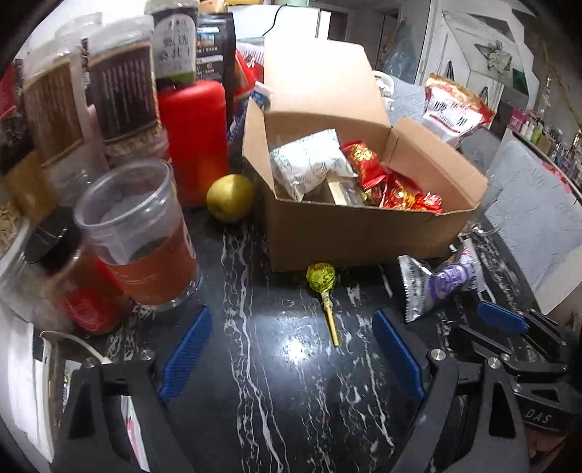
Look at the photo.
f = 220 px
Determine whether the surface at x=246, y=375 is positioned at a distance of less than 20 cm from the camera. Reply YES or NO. YES
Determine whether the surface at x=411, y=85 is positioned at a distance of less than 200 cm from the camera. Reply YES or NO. YES
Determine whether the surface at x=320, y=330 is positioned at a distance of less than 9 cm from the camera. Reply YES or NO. NO
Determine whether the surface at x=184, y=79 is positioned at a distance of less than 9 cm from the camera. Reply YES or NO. NO
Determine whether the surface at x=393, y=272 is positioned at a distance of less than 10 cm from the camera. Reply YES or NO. NO
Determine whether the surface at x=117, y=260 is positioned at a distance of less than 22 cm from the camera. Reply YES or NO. YES
